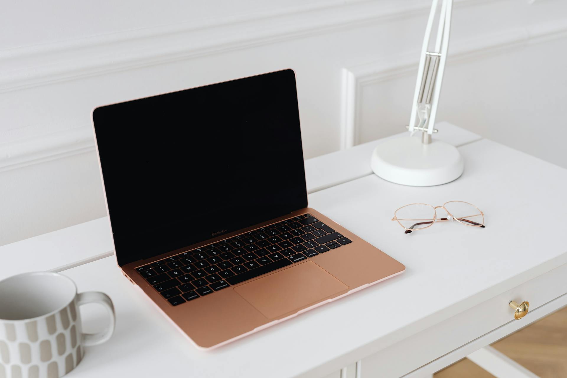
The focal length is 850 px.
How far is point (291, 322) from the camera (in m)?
1.010
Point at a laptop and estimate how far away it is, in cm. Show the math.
Position in the image: (224, 210)
Opposite edges: (128, 101), (310, 307)
Span in pixels = sqrt((310 - 128)^2 + (307 - 101)^2) = 275 px
True span ≈ 36.0 cm
Depth = focal length * true span / span in pixels = 850 * 36.0 / 275 = 111.3 cm
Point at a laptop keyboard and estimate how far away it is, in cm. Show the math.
Position in the image: (240, 258)
Opposite edges: (149, 283), (343, 236)
Span in pixels = sqrt((343 - 149)^2 + (283 - 236)^2) = 200 px
True span ≈ 26.1 cm
Depth = focal length * true span / span in pixels = 850 * 26.1 / 200 = 110.9 cm
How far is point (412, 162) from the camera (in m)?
1.333
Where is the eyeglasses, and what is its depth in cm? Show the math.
Position in the image: (430, 215)
Opposite edges: (392, 218), (483, 213)
Span in pixels = sqrt((483 - 392)^2 + (218 - 213)^2) = 91 px
True span ≈ 13.3 cm
Depth = focal length * true span / span in pixels = 850 * 13.3 / 91 = 124.2 cm
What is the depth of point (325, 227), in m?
1.182
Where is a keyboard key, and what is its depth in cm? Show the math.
Position in the image: (258, 271)
Opposite edges: (228, 281), (289, 260)
Span in pixels = sqrt((289 - 228)^2 + (281 - 260)^2) = 65 px
True span ≈ 8.3 cm
Depth = focal length * true span / span in pixels = 850 * 8.3 / 65 = 108.5 cm
